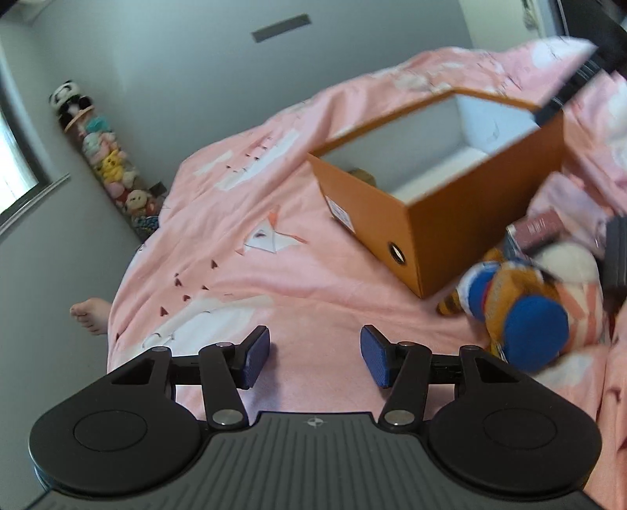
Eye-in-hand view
Measured from the camera, point (64, 235) is 111 centimetres away.
Measured from the camera, point (224, 112) is 178 centimetres away.
Measured from the camera, point (170, 269) is 42 centimetres away.
Measured from the camera, point (502, 390) is 6 centimetres away.
